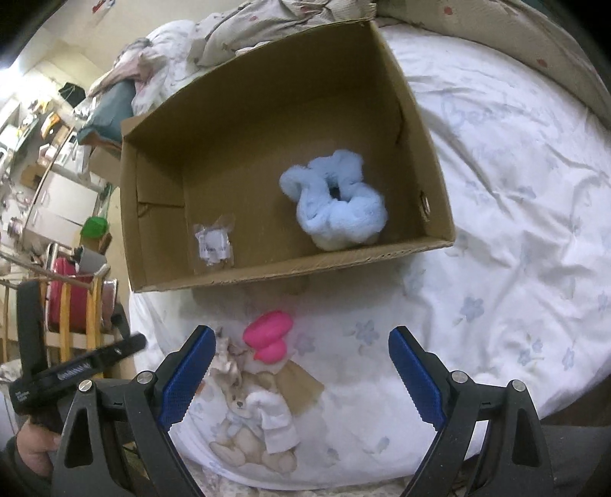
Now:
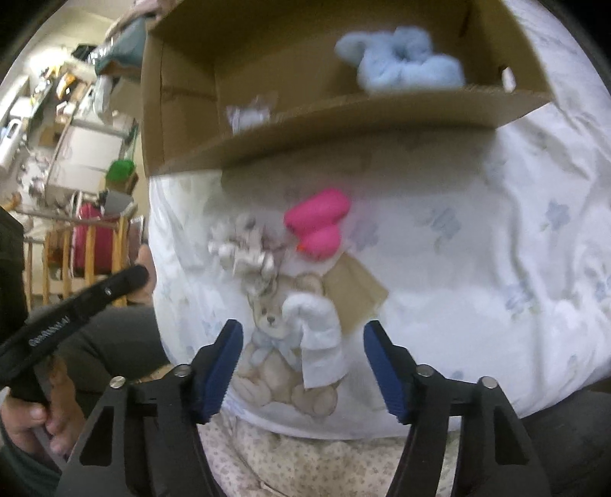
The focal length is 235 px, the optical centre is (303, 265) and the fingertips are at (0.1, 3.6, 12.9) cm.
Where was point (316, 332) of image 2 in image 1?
[272, 416]
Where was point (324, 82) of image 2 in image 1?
[272, 207]
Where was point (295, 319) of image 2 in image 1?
[256, 409]
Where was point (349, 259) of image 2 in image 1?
[292, 365]
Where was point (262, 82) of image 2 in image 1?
[223, 199]
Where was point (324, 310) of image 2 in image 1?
[276, 402]
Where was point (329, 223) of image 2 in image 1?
[276, 339]
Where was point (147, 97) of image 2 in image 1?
[126, 212]
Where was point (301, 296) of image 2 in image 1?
[258, 393]
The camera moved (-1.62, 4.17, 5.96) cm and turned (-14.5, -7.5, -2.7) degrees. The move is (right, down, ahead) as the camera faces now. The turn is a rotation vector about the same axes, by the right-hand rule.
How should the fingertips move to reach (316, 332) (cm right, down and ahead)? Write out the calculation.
Match in image 1: (272, 416)
Lens distortion: too large to triangulate
Depth ≈ 14.4 cm
Right of the camera = (x − centre x) × depth / focal length = (316 − 303) × 14.4 / 235 = 0.8 cm
Down from the camera = (y − centre y) × depth / focal length = (332 − 265) × 14.4 / 235 = 4.1 cm
Offset = (right, down, depth) − fingertips = (0.8, 4.1, 14.4) − (0.1, 3.6, 12.9) = (0.7, 0.5, 1.5) cm
Between the fingers? maybe
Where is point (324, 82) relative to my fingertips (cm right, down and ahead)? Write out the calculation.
Match in image 1: (272, 207)
Lens distortion: too large to triangulate
Depth ≈ 16.4 cm
Right of the camera ≈ 1.9 cm
Down from the camera ≈ -16.4 cm
Offset = (right, down, depth) − fingertips = (1.9, -16.4, 16.4) − (0.1, 3.6, 12.9) = (1.8, -20.0, 3.5) cm
Between the fingers? no
